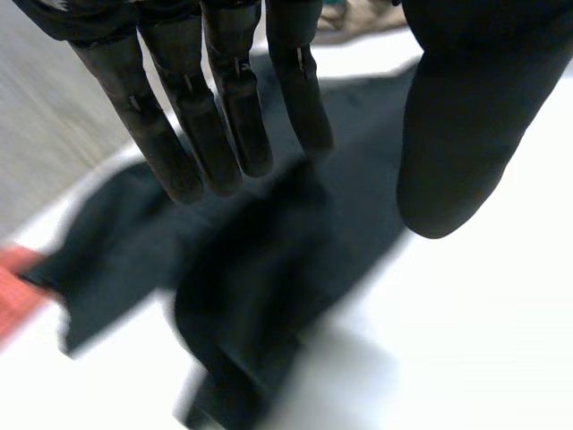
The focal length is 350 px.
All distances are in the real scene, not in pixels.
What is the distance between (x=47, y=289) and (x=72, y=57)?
16.84 inches

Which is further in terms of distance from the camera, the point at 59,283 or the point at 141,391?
the point at 59,283

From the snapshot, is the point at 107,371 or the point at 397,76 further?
the point at 397,76

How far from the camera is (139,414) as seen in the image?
256 millimetres

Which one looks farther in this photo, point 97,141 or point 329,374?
point 97,141

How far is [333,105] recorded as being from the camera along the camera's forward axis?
0.439 meters

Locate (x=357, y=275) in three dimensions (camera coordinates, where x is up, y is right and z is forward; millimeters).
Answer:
(-45, 55, 276)

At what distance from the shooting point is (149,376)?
275 mm

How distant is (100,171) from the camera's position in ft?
2.112

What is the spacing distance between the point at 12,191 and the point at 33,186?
29 millimetres

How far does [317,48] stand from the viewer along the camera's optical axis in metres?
0.631

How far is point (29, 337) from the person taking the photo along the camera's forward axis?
1.129ft

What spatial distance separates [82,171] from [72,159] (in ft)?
0.088

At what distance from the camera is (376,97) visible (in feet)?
1.382

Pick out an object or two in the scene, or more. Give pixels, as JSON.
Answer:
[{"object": "dark cloth", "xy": [260, 296]}]

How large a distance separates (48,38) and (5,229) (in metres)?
0.321

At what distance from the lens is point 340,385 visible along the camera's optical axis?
0.229 m

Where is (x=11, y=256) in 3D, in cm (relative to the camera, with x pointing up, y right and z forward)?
(-4.8, -34.6, 43.6)
